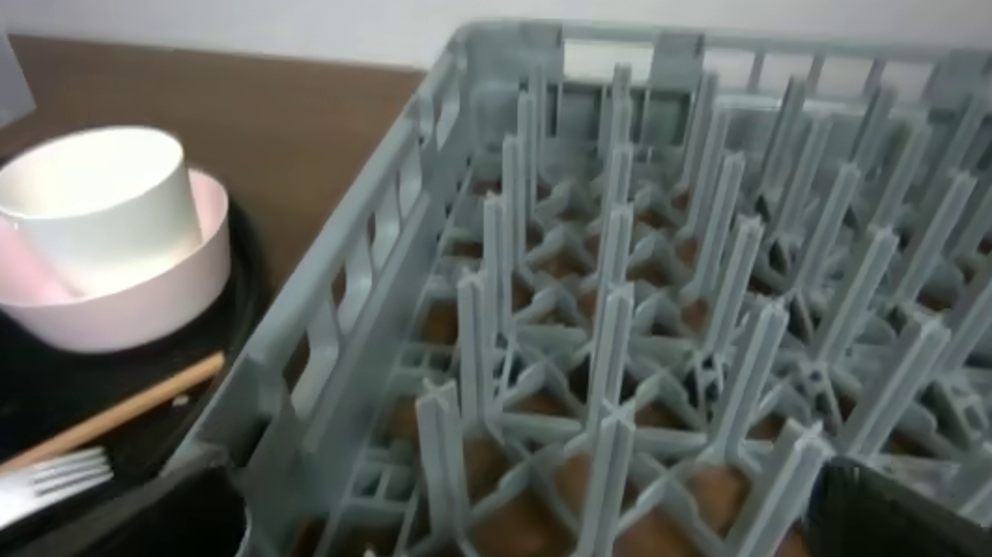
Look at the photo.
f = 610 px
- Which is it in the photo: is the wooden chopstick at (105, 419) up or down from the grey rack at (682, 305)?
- Down.
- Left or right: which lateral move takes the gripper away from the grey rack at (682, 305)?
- Left.
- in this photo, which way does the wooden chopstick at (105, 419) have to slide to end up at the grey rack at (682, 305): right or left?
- Right.
